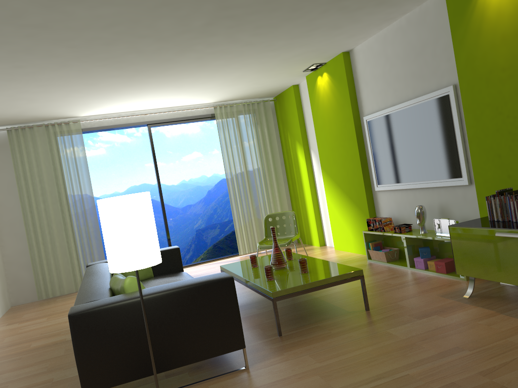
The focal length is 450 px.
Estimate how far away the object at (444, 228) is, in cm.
432.3
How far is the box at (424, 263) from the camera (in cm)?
469.2
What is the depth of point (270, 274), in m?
3.83
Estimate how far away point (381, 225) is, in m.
5.29
